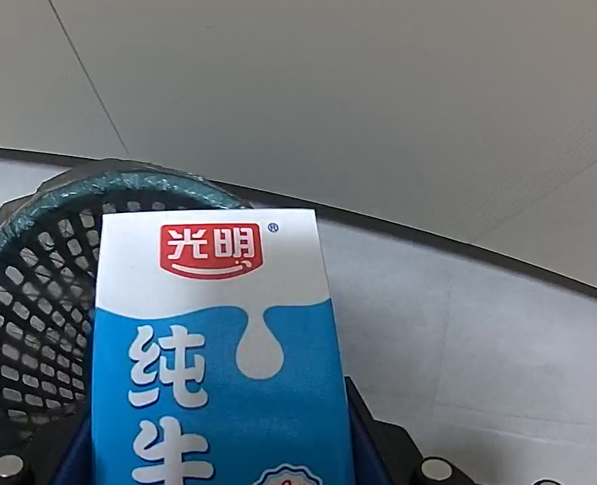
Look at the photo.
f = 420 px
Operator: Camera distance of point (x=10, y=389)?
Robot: 0.27 metres.
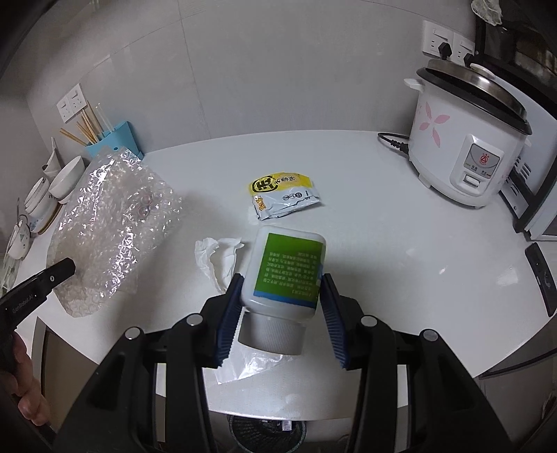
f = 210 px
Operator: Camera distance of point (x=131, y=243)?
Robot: 0.16 metres.
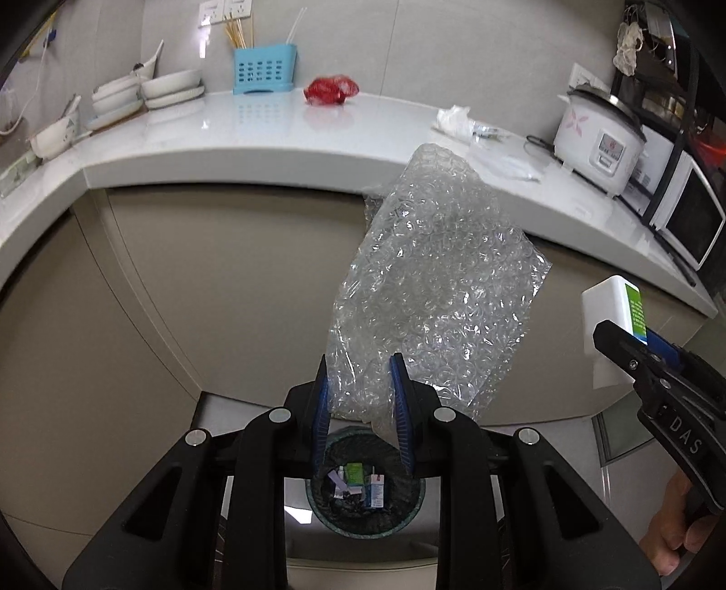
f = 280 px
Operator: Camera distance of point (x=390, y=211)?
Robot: 0.14 metres.
